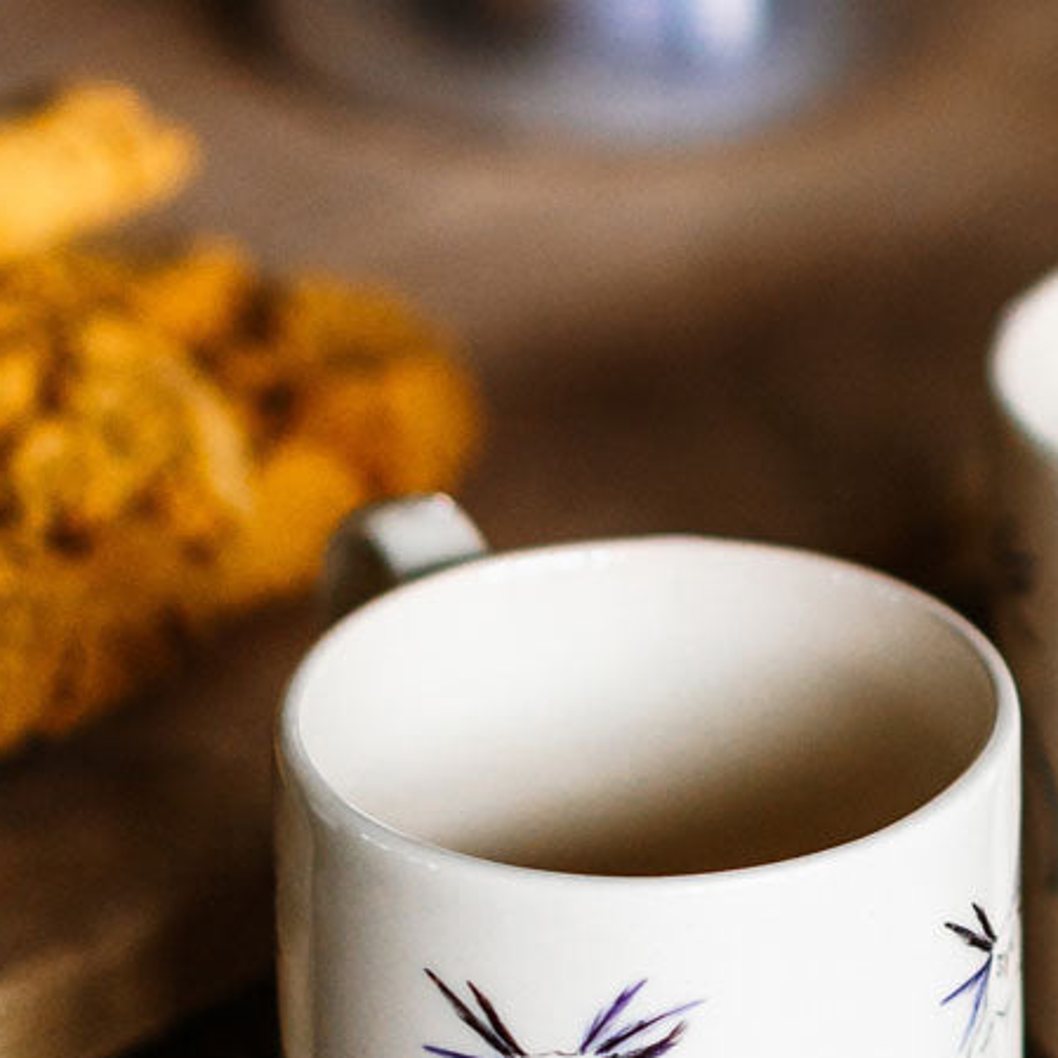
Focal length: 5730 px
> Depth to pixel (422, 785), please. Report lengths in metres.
0.629 m
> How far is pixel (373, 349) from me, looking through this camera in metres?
0.750 m
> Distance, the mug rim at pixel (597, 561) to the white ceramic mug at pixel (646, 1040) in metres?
0.070 m
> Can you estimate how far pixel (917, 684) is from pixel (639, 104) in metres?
0.267 m
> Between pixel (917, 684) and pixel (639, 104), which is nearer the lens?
Pixel (917, 684)
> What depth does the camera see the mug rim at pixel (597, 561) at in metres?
0.633 m
